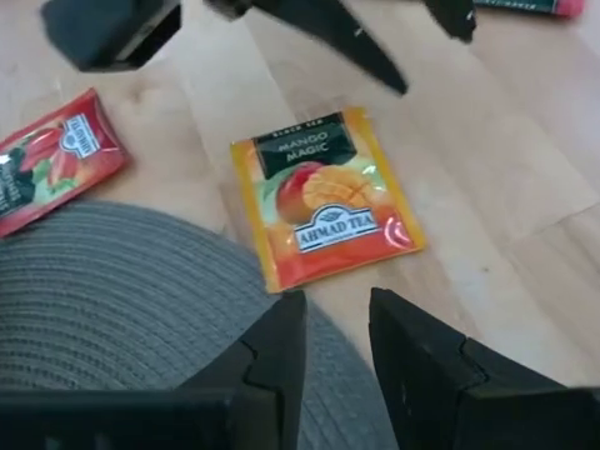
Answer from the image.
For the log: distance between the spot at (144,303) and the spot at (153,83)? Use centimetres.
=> 12.7 centimetres or so.
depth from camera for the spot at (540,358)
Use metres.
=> Around 0.137 metres.
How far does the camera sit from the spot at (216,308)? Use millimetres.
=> 161 millimetres from the camera.
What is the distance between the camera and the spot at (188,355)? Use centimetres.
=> Estimated at 15.4 centimetres.
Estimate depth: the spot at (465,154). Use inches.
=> I'd say 6.9 inches.
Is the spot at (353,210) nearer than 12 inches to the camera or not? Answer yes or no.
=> yes
